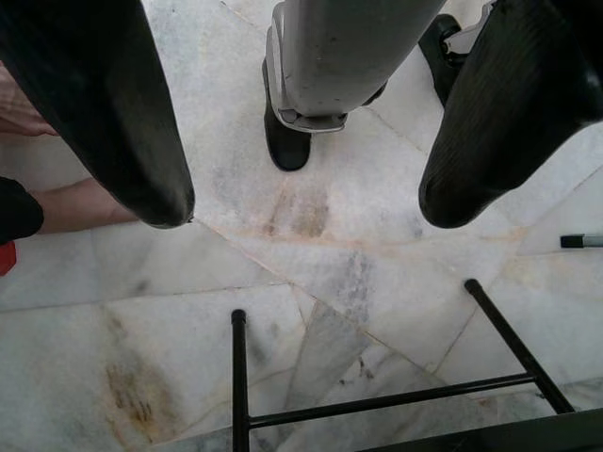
(1) What's the camera's distance to point (302,301)?
A: 676 mm
B: 5067 mm
C: 2590 mm
D: 1323 mm
Solution: A: 676 mm
(2) What's the camera's distance to point (460,316)?
A: 709 mm
B: 353 mm
Solution: A: 709 mm
(3) What's the camera's distance to point (218,408)?
A: 686 mm
B: 458 mm
Solution: A: 686 mm
(4) What's the camera's distance to point (530,257)?
A: 704 mm
B: 408 mm
Solution: A: 704 mm
